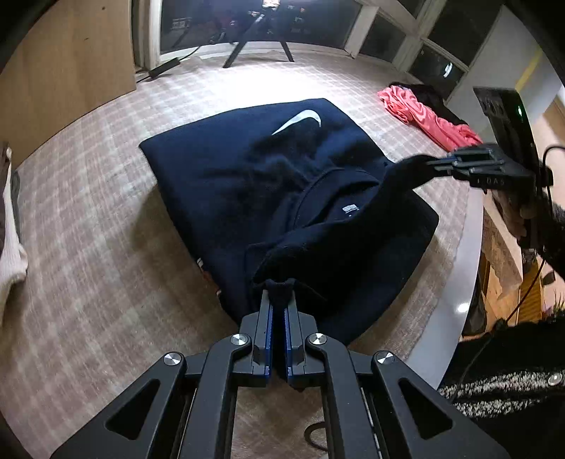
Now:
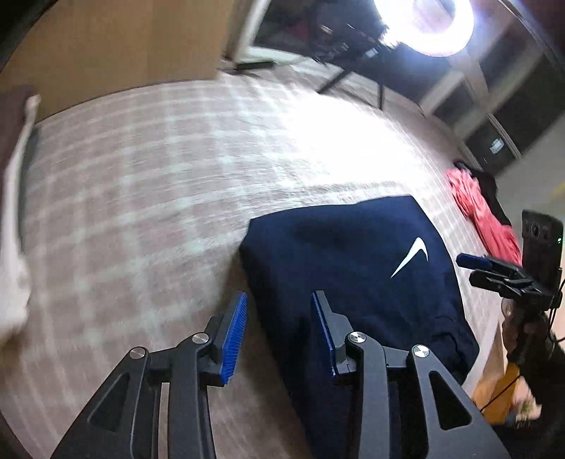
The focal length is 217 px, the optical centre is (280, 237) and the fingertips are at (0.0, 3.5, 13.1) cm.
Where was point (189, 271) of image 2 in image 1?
[123, 203]
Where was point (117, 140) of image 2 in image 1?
[74, 152]
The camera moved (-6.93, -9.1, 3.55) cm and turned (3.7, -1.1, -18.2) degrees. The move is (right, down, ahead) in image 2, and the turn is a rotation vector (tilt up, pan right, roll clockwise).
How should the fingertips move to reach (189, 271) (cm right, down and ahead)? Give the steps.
Same point in image 1: (123, 203)
Lens distortion: too large to triangulate
Depth by eye ≈ 13.7 cm
Right of the camera ≈ -6.2 cm
Down from the camera ≈ 2.3 cm
Offset = (right, down, depth) - fingertips = (-6.2, 2.3, 13.7) - (0.0, 3.5, 13.1) = (-6.2, -1.2, 0.6) cm
Between the fingers? no
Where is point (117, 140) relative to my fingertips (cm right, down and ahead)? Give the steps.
Same point in image 1: (74, 152)
Lens distortion: too large to triangulate
Depth by eye ≈ 15.9 cm
Right of the camera ≈ -16.7 cm
Down from the camera ≈ -10.0 cm
Offset = (right, down, depth) - fingertips = (-16.7, -10.0, 15.9) - (0.0, 3.5, 13.1) = (-16.7, -13.5, 2.8) cm
Between the fingers? no
